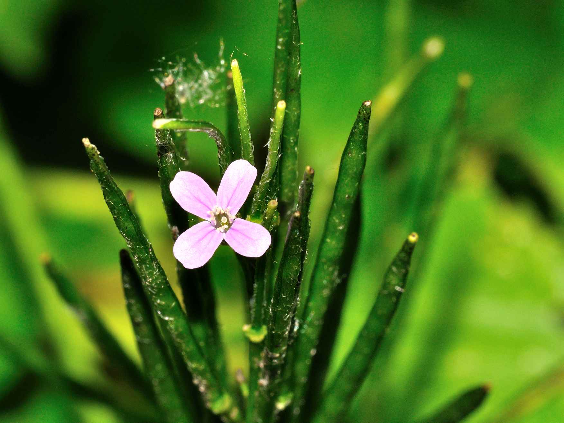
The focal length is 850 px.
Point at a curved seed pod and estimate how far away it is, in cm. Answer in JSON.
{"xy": [159, 285], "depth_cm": 6.8}
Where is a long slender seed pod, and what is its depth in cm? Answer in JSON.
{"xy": [189, 277], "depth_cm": 7.1}
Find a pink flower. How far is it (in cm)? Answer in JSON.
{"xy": [217, 215], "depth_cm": 6.6}
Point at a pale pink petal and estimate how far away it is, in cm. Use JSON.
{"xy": [235, 185], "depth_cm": 6.5}
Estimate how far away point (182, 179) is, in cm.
6.5
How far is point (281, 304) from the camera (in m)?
0.067
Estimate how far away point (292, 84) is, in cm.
7.0
